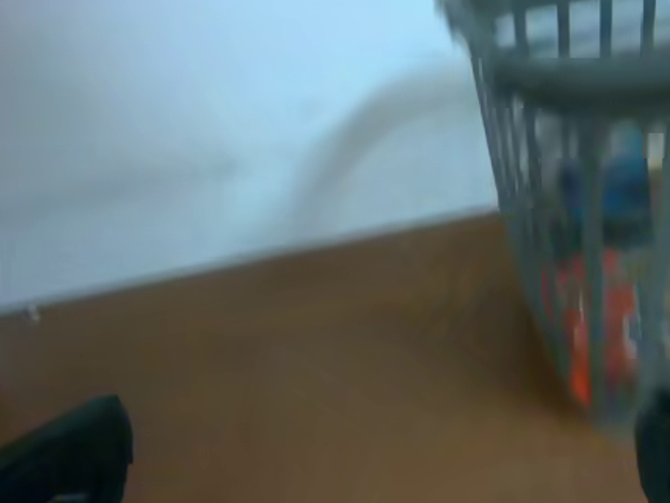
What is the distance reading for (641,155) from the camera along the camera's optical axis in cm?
20.5

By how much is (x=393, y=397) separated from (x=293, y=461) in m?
0.093

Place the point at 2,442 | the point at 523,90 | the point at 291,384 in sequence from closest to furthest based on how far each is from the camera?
the point at 523,90 → the point at 291,384 → the point at 2,442

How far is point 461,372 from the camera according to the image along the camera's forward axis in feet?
1.384

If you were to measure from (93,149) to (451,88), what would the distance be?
413 millimetres

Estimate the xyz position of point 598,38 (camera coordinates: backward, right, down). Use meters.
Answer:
(-0.410, 0.227, -0.184)

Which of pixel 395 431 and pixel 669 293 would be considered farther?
pixel 395 431

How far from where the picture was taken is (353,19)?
1.711 ft

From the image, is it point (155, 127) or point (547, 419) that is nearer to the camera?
point (547, 419)

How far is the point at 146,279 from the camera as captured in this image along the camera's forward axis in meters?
0.688

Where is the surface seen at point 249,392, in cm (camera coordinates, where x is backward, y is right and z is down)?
(-47.0, -7.5, 12.6)

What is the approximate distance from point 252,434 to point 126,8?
42.6 cm

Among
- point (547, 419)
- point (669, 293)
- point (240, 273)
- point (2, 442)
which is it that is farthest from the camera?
point (240, 273)

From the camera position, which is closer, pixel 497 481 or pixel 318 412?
pixel 497 481

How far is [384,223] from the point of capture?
25.84 inches

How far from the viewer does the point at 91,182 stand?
0.631 metres

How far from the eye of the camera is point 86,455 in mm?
86

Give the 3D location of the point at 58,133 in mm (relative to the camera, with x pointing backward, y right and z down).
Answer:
(-598, -305, -131)

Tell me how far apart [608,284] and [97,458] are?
0.812 feet

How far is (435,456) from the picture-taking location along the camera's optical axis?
0.364 m

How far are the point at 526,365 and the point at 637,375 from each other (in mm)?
115

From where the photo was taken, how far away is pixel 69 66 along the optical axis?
55.6 cm

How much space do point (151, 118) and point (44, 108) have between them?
111mm
